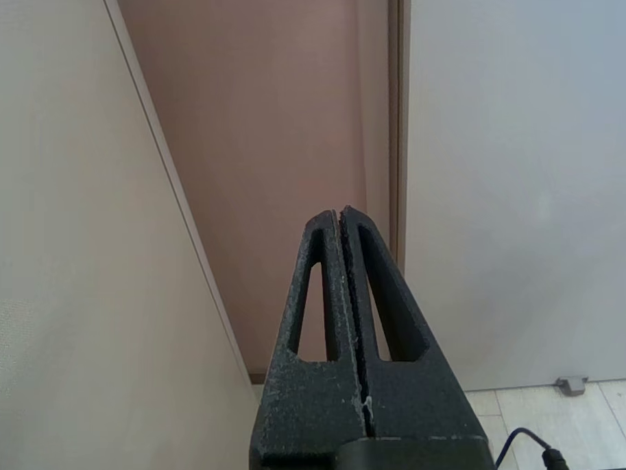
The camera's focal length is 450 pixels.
- nearer item, the point at 458,51 vs the point at 426,151: The point at 458,51
- farther object (the point at 476,145 | the point at 458,342): The point at 458,342
- Euclidean the point at 421,22–the point at 236,116: 25.3 cm
- farther object (the point at 421,22 | the point at 236,116): The point at 236,116
- depth at the point at 311,57: 54.0 cm
